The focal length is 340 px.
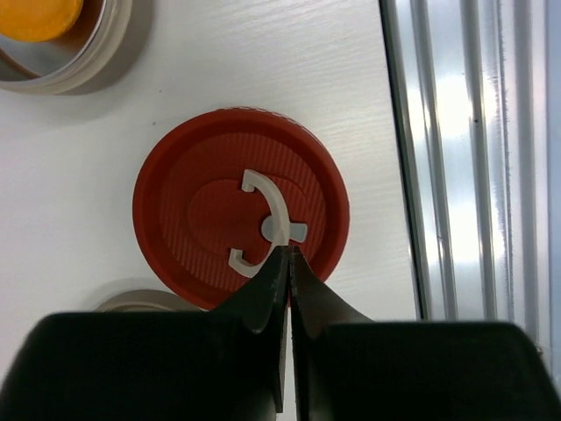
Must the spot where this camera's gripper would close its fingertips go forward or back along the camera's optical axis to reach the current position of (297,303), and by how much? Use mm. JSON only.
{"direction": "back", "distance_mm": 65}

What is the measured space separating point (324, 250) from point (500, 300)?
167 mm

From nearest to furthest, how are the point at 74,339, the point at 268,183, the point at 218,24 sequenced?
the point at 74,339 → the point at 268,183 → the point at 218,24

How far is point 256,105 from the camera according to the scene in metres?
0.223

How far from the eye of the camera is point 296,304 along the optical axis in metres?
0.085

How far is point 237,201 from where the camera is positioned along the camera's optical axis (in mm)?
178

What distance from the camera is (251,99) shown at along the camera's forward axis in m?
0.221

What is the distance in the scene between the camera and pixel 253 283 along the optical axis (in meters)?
0.100

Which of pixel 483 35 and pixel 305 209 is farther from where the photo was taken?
pixel 483 35

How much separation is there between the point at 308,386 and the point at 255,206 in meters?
0.125

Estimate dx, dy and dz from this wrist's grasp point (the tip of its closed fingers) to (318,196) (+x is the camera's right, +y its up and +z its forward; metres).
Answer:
(0.017, 0.027, 0.031)

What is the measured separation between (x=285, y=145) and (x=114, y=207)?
0.464ft

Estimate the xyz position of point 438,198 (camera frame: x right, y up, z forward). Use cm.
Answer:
(10.7, 0.9, 23.8)

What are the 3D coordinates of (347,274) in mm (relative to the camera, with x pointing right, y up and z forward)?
(47, -48, 255)

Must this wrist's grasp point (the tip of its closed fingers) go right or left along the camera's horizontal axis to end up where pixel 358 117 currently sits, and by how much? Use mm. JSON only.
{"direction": "right", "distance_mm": 47}

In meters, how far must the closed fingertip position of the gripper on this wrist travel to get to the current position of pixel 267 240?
0.037

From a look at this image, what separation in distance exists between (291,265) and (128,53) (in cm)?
18.0

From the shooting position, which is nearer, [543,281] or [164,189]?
[164,189]

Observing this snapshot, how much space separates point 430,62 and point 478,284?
16.3 centimetres

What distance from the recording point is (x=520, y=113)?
22.1cm

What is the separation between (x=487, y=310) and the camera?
10.28 inches

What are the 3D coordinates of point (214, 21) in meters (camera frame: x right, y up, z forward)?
(-0.043, 0.117, 0.209)

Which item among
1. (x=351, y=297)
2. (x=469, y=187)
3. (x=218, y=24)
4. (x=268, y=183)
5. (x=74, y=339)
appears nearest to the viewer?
(x=74, y=339)

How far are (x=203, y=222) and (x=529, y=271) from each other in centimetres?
23.9

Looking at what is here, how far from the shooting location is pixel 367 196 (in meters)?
0.239

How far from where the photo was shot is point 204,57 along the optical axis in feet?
0.704

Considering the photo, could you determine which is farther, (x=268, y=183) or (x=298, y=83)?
(x=298, y=83)
